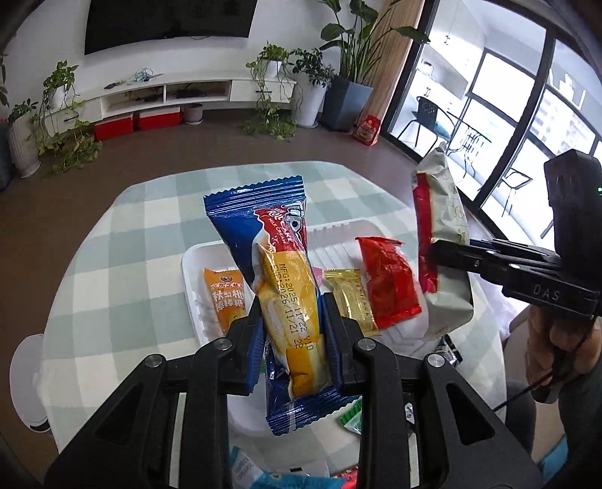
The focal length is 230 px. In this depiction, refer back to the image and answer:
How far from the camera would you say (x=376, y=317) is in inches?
10.39

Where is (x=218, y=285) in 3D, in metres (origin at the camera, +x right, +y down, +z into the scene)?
(-0.080, 0.048, 0.238)

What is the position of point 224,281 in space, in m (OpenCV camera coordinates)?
(-0.077, 0.045, 0.246)

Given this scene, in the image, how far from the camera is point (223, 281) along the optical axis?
0.245 metres

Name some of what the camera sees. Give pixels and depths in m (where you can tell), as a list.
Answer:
- windows (500, 123)
- orange packet (225, 301): 0.223 m
- white tray (190, 274): 0.224 m

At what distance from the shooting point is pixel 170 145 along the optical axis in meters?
1.321

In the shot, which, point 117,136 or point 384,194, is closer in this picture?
point 384,194

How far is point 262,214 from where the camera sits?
0.123 m

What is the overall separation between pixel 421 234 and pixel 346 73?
7.035 feet

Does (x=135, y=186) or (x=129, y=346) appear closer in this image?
(x=129, y=346)

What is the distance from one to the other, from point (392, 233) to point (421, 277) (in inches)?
10.01

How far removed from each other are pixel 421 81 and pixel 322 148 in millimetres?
1795

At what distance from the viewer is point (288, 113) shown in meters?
1.944

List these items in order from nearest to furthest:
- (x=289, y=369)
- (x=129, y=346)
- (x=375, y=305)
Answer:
(x=289, y=369), (x=129, y=346), (x=375, y=305)

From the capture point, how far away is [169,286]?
24.0 cm

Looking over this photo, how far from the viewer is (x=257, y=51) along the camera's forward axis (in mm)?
1479

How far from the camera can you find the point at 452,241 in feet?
0.513

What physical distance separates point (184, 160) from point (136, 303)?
4.111ft
